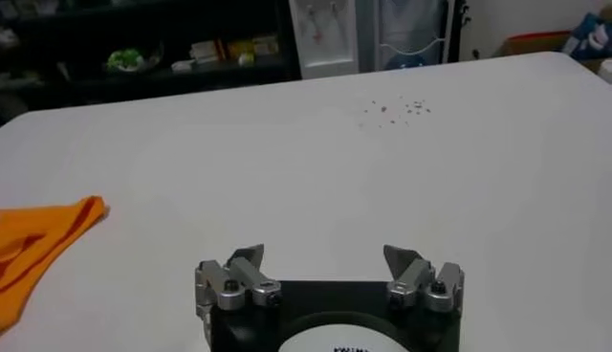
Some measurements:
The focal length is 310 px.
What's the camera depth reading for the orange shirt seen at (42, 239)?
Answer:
Roughly 401 mm.
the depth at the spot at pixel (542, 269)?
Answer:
Roughly 277 mm.
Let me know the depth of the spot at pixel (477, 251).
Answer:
Roughly 301 mm.
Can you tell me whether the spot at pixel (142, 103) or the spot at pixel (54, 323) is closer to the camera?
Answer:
The spot at pixel (54, 323).
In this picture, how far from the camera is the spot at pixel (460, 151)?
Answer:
Roughly 414 mm.
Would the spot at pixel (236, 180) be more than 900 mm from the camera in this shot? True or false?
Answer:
False.
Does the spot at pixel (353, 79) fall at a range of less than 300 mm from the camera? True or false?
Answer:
False.
